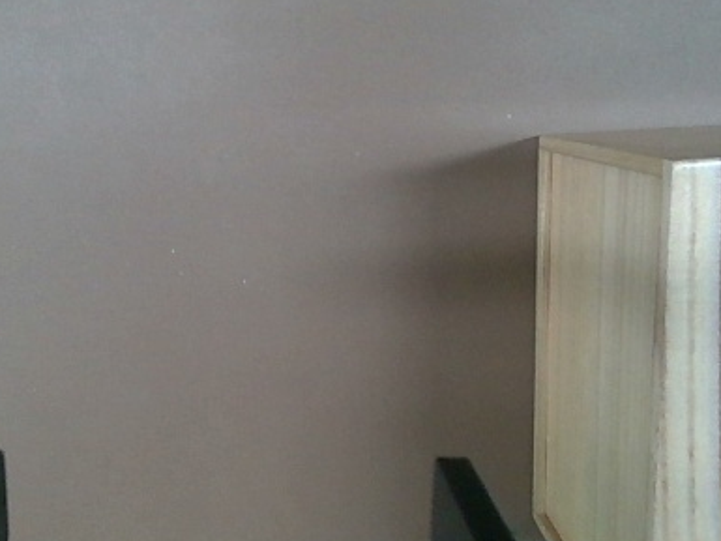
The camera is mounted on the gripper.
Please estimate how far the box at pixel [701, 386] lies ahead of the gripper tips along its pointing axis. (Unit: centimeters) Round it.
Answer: 25
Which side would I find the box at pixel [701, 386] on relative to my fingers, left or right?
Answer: right
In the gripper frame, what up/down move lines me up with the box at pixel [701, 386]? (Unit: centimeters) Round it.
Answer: 5 down
